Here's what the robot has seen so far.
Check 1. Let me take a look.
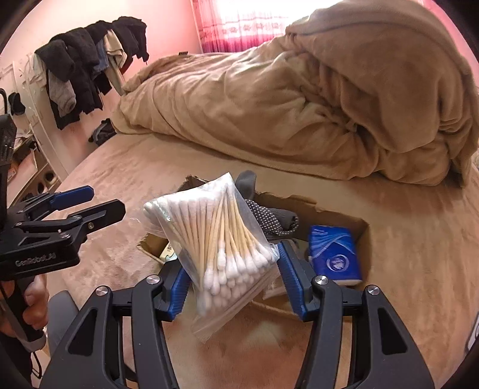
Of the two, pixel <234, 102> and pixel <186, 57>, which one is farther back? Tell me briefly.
Pixel <186, 57> is further away.
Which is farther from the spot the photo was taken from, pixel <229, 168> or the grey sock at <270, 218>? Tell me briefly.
It's pixel <229, 168>.
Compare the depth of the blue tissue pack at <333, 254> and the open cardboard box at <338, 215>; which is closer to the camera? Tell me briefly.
The blue tissue pack, I think.
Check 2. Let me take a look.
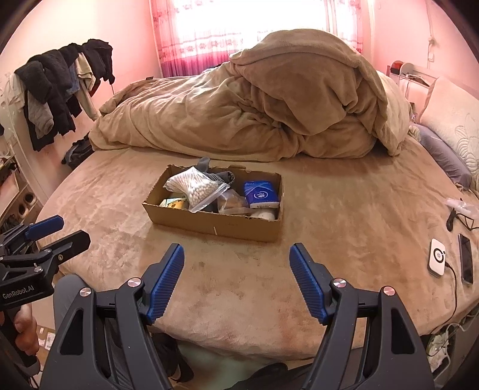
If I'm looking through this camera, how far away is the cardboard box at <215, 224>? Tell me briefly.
Maybe 30.8cm.
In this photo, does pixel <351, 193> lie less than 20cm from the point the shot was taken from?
Nope
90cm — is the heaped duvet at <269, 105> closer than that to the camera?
Yep
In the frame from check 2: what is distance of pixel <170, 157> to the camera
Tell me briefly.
The depth is 56.9cm.
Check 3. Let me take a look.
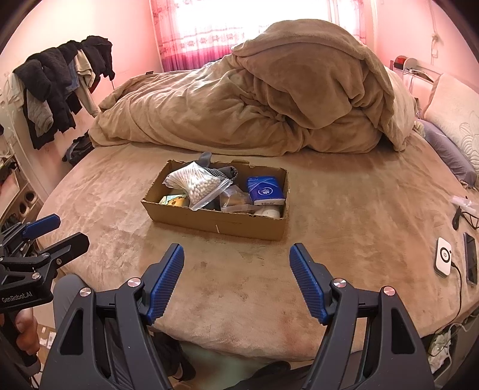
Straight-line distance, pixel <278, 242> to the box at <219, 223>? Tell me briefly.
approx 10.6cm
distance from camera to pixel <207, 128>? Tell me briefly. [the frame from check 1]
Approximately 39.8cm.
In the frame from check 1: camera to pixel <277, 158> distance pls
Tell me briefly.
It's 36.2cm away.
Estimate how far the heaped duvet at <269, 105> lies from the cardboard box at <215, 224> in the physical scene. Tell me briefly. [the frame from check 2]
About 33.8cm apart.
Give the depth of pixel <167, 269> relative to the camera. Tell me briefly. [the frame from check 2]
Pixel <167, 269> sits about 9.1cm away.
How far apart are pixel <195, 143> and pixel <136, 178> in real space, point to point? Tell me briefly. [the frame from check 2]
21.0cm
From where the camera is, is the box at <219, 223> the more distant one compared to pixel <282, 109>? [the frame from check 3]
Nope
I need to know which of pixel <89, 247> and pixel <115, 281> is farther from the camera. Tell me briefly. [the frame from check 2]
Pixel <89, 247> is the farther one.
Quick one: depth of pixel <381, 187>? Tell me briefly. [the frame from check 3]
Somewhere near 37.6cm.
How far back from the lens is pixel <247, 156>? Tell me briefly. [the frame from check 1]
Estimated at 38.0cm.
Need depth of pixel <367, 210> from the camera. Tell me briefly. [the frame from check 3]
Roughly 33.0cm.
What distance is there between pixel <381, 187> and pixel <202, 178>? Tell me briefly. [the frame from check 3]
I get 44.6cm.
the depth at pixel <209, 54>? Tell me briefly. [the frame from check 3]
212.1cm, roughly.
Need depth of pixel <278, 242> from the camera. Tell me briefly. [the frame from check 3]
30.5cm.
